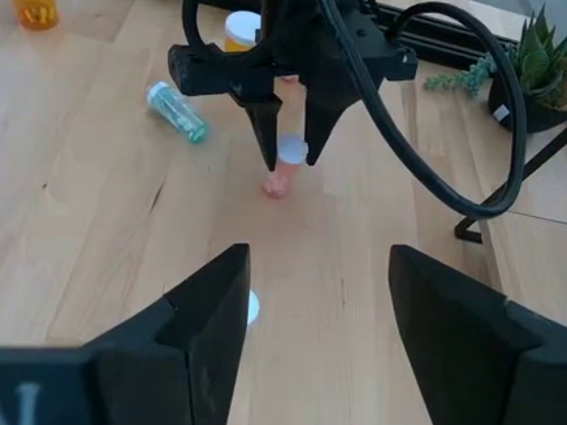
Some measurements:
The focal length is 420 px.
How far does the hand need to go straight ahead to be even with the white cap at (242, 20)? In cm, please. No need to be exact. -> 35 cm.
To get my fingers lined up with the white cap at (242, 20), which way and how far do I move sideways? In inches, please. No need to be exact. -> It comes to 2 in to the left.
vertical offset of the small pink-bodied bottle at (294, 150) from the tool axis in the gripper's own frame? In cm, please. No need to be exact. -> It's 3 cm down.
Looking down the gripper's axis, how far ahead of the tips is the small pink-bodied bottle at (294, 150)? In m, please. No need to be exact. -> About 0.25 m.
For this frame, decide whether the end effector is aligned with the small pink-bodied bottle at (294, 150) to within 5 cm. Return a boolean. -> True
